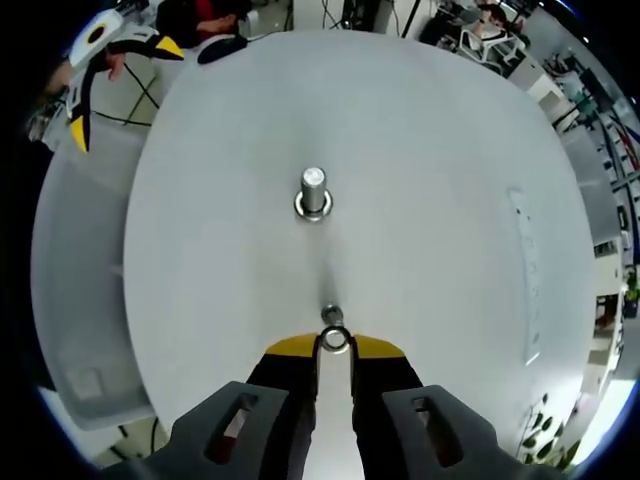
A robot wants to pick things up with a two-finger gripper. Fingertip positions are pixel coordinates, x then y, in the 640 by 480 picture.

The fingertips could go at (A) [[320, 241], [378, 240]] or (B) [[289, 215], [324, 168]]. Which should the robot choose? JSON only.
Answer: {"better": "B", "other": "misses"}

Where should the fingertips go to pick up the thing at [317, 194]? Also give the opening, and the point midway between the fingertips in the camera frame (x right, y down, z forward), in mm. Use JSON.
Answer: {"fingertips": [[313, 163], [313, 231]], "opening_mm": 63, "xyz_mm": [-11, -42, 173]}

